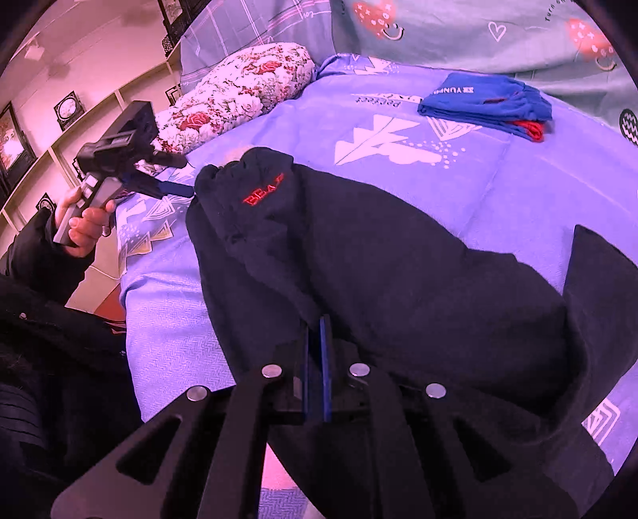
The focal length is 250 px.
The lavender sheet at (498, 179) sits 21.4 cm from the camera.
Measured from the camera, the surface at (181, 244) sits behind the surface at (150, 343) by 8.7 cm.
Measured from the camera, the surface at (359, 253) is 17.1 cm away.
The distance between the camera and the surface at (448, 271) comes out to 14.4 cm.
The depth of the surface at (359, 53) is 55.3 cm.
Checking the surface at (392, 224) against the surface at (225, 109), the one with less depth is the surface at (392, 224).
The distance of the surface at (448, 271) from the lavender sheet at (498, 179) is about 17.3 cm.
